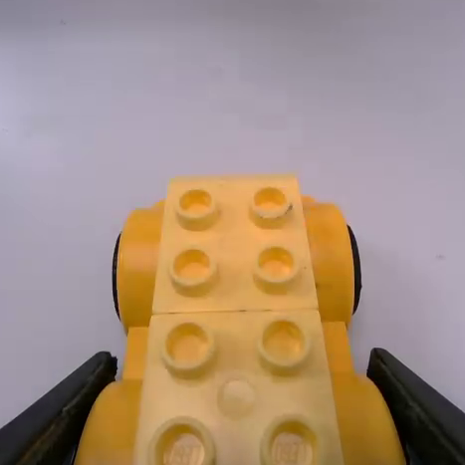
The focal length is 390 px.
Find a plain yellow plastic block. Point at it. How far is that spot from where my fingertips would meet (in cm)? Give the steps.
Where the fingertips would meet: at (243, 373), depth ≈ 9.5 cm
Plain yellow plastic block: at (237, 387), depth ≈ 6.5 cm
Ahead = object depth − fingertip depth = 6.5 − 9.5 = -3.0 cm
Right of the fingertips ≈ -0.1 cm
Down from the fingertips ≈ -0.9 cm
Total distance = √(ahead² + right² + down²) = √((-3.0)² + (-0.1)² + (-0.9)²) = 3.1 cm
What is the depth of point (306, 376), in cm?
6.6
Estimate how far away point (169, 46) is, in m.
0.219
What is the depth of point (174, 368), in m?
0.065
